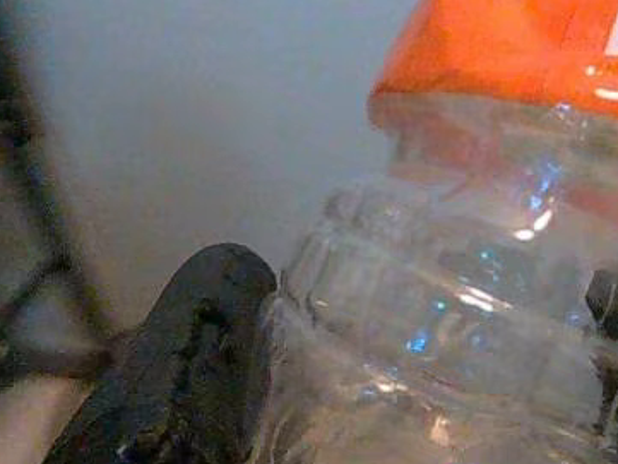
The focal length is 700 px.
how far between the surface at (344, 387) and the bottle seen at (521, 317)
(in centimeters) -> Close to 1.9 centimeters.
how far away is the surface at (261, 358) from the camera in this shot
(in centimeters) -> Roughly 7.9 centimeters.
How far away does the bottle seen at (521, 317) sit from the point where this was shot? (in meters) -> Around 0.067 meters.
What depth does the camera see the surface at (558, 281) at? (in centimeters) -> Around 6.7 centimeters.
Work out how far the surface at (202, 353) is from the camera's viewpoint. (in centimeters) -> Approximately 7.3 centimeters.
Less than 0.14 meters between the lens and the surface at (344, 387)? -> Yes.
